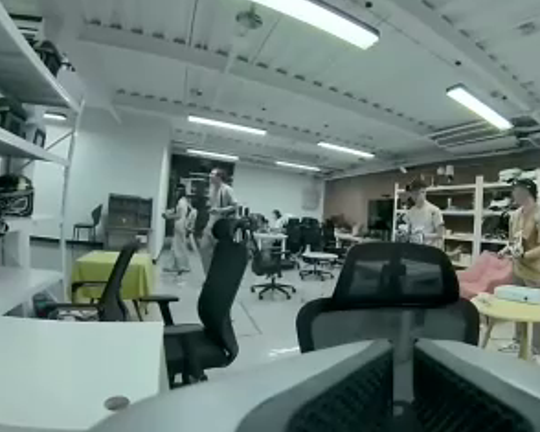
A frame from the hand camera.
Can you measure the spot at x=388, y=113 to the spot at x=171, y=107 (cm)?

363 centimeters

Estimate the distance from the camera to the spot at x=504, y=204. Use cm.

285 centimeters

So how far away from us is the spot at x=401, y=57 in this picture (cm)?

240 centimeters

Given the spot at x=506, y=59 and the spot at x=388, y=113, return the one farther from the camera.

the spot at x=388, y=113

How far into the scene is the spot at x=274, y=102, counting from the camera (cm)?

430 centimeters

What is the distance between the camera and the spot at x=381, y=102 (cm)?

356 centimeters

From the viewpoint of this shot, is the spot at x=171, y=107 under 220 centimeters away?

nope

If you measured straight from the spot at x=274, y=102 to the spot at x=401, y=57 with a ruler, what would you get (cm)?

227 centimeters

